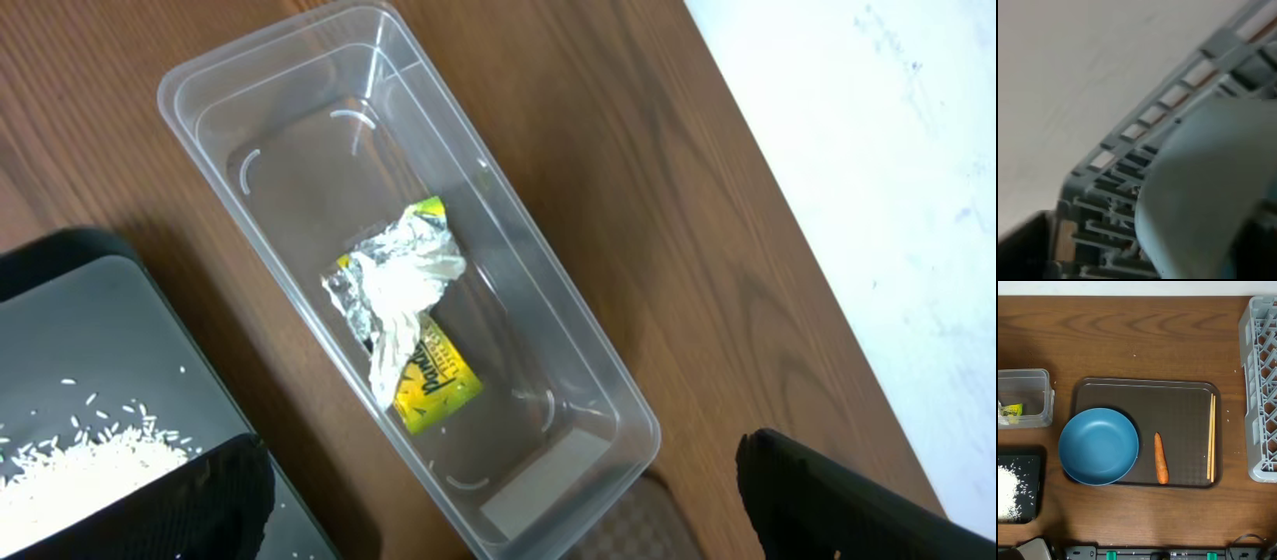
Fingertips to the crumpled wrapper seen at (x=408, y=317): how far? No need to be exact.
9 in

